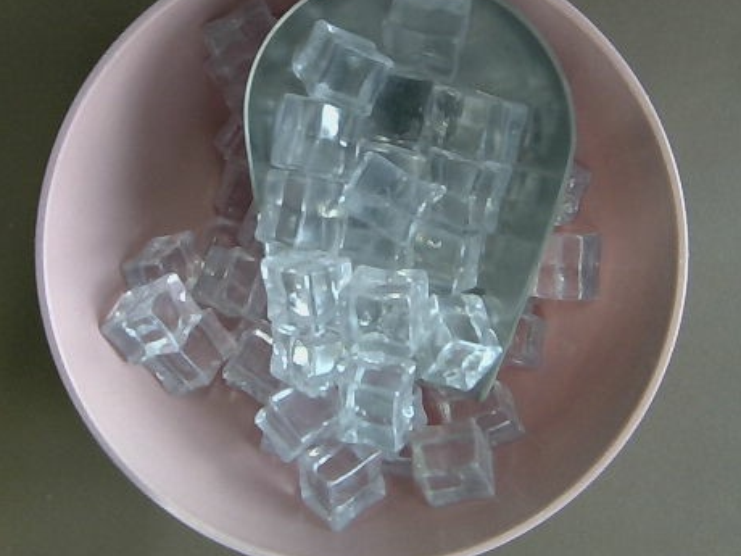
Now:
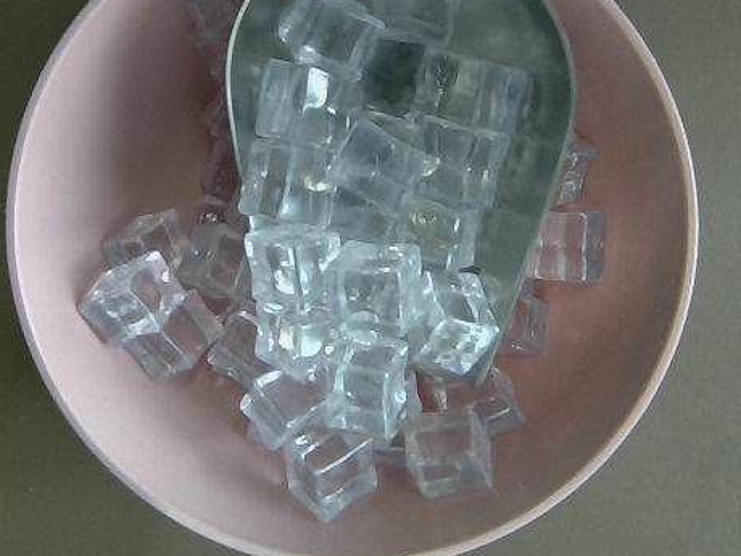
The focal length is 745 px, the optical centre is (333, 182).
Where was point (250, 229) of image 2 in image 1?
[266, 254]
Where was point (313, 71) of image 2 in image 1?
[326, 107]
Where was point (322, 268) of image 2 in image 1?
[336, 293]
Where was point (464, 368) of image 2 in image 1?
[469, 385]
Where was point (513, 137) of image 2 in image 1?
[515, 167]
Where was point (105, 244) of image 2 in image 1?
[124, 265]
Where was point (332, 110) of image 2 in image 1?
[344, 142]
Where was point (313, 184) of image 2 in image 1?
[325, 211]
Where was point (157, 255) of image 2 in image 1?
[175, 277]
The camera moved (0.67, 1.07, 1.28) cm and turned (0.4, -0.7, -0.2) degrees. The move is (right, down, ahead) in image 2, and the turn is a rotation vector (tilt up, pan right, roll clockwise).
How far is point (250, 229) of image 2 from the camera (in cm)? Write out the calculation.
Same point in image 1: (266, 254)
Lens distortion: small
Without the rotation = (266, 254) rotated by (-0.4, 0.7, 0.2) degrees = (275, 259)
Disparity in y = 259 − 229 = 30 px
Pixels from centre = 259 − 182 = 77 px
Depth = (focal length × move down − pixels from centre × move ahead) ÷ disparity = (745 × 1.07 − 77 × 1.28) ÷ 30 = (797.15 − 98.56) ÷ 30 = 698.59 ÷ 30 = 23.3 cm
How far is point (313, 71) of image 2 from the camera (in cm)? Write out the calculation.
Same point in image 1: (326, 107)
Lens distortion: small
Without the rotation = (326, 107) rotated by (-0.4, 0.7, 0.2) degrees = (335, 112)
Disparity in y = 112 − 71 = 41 px
Pixels from centre = 112 − 182 = -70 px
Depth = (focal length × move down − pixels from centre × move ahead) ÷ disparity = (745 × 1.07 − (-70) × 1.28) ÷ 41 = (797.15 − (-89.6)) ÷ 41 = 886.75 ÷ 41 = 21.6 cm
